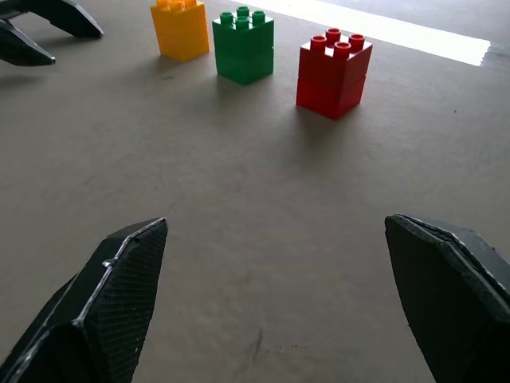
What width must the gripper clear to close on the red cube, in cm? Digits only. 4.5
